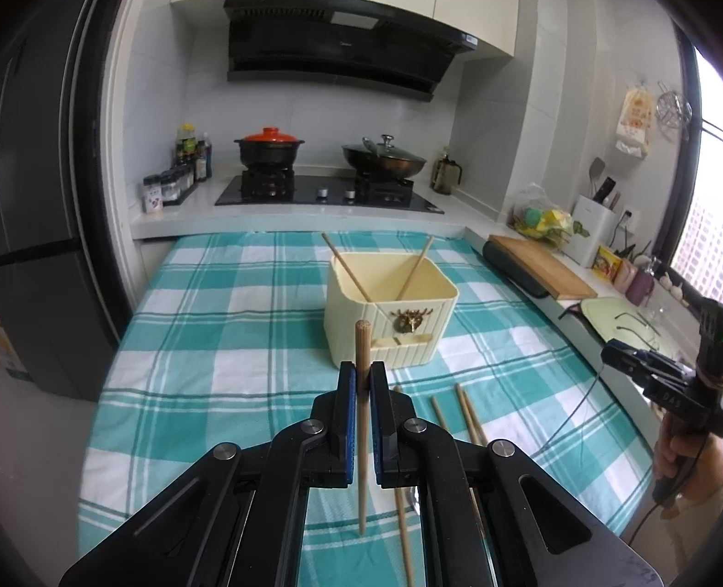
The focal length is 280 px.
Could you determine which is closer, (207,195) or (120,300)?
(120,300)

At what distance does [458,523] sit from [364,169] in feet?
3.291

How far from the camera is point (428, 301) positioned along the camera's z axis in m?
0.338

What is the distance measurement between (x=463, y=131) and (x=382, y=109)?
1.294 ft

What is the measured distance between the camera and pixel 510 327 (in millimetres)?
525

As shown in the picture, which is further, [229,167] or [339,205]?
[229,167]

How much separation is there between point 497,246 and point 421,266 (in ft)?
1.364

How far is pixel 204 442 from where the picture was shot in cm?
25.3

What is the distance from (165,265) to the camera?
527 millimetres

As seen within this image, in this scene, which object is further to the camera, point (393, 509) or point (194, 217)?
point (194, 217)

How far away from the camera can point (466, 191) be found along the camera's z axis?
1170mm

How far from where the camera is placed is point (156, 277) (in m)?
0.486

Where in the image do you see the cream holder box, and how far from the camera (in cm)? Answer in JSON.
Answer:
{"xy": [391, 306], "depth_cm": 32.6}

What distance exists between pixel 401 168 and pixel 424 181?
19.94 inches

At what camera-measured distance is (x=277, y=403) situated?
1.053ft

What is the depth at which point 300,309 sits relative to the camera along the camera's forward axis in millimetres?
482

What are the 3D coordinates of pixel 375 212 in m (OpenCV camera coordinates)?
(0.041, -0.241, 0.817)

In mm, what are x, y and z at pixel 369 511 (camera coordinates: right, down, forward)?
(9, 220, 225)
